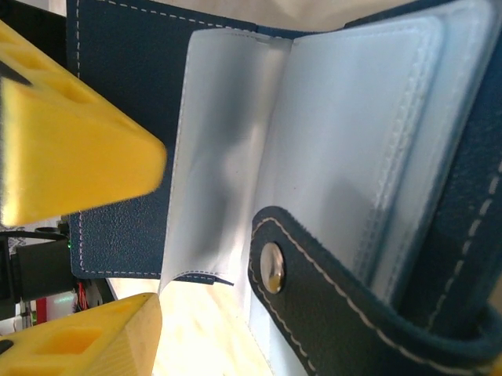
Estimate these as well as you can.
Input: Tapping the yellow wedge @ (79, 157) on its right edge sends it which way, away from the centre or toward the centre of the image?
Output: Away from the centre
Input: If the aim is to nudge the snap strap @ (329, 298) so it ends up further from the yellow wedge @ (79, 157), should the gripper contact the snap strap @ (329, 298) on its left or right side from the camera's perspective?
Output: Left
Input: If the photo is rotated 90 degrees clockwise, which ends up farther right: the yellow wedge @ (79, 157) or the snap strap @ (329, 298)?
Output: The yellow wedge
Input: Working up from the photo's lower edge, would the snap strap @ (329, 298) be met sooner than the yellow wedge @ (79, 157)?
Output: Yes
